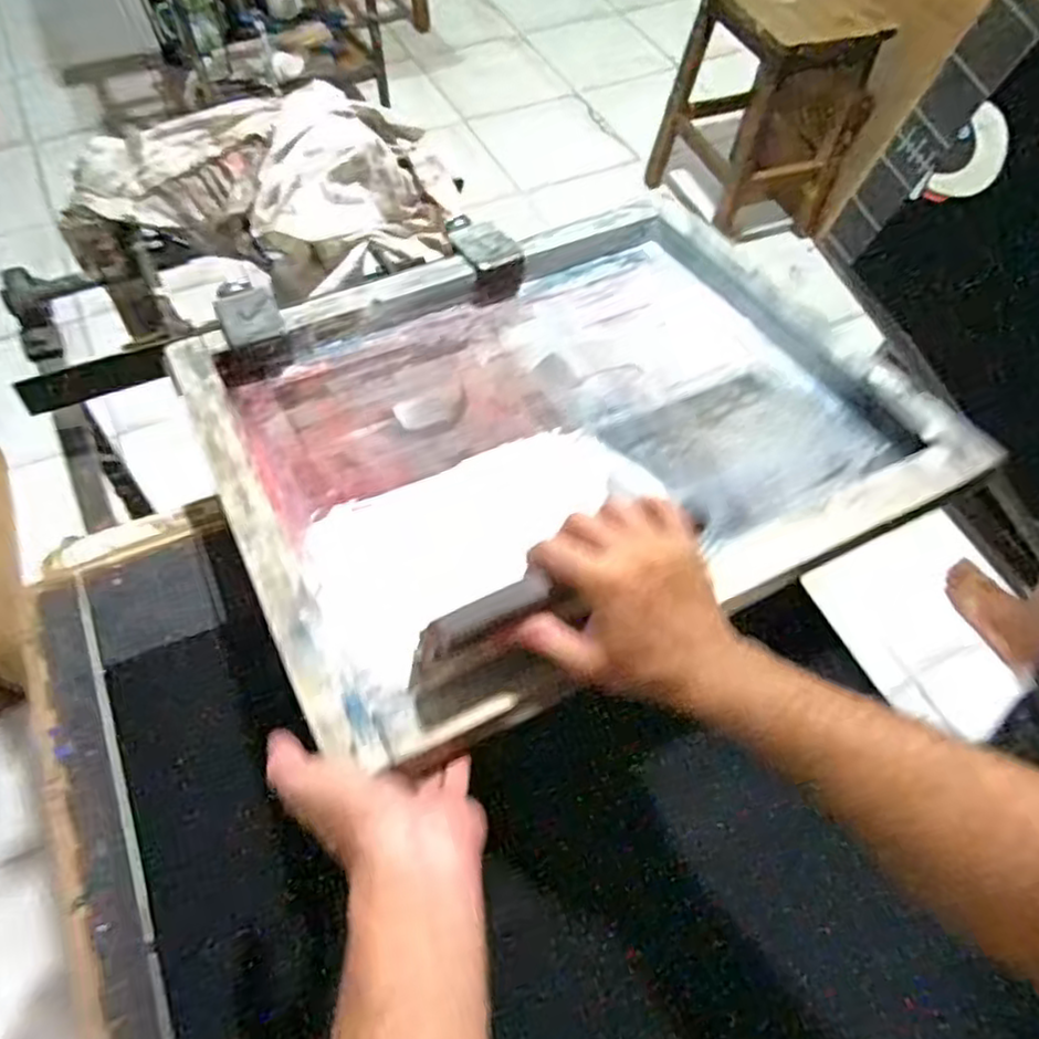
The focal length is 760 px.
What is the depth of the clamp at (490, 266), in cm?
80.2
